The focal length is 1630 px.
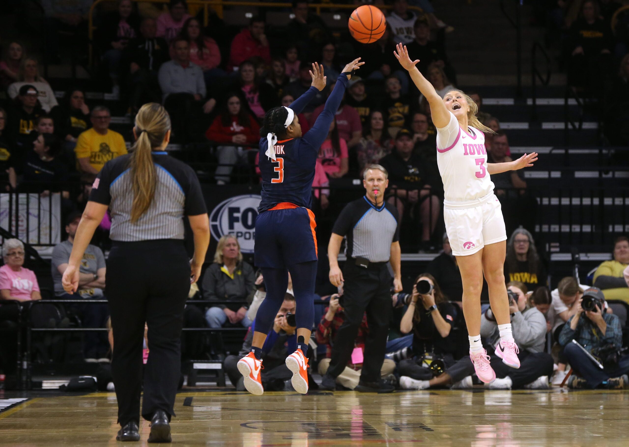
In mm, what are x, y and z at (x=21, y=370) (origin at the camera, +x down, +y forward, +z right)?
(1580, 17516, -3154)

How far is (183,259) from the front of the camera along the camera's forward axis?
32.0 feet

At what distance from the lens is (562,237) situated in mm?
24672

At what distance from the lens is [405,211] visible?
2272cm

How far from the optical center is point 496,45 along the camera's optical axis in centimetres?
3275

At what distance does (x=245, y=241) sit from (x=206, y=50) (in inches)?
229

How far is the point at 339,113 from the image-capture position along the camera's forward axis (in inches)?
997

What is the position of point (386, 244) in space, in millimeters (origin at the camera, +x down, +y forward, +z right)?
(223, 17187, 765)

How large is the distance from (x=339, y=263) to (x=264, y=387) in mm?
5005

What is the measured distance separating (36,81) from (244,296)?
6.06 meters

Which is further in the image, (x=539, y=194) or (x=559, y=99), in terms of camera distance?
(x=559, y=99)

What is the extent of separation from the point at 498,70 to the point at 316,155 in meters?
19.7

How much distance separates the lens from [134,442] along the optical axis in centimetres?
961

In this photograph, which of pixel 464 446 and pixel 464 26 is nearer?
pixel 464 446

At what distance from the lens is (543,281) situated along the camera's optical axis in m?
20.5

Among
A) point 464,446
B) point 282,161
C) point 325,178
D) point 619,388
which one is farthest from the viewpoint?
point 325,178

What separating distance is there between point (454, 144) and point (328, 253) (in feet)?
17.5

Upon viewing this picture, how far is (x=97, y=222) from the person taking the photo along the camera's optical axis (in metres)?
9.70

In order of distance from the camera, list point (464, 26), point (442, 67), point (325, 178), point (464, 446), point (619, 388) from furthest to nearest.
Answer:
point (464, 26) → point (442, 67) → point (325, 178) → point (619, 388) → point (464, 446)

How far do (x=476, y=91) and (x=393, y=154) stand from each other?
6821 mm

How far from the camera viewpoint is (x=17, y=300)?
709 inches

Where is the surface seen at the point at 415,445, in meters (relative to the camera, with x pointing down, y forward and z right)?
(1.30, 9.49, 0.59)
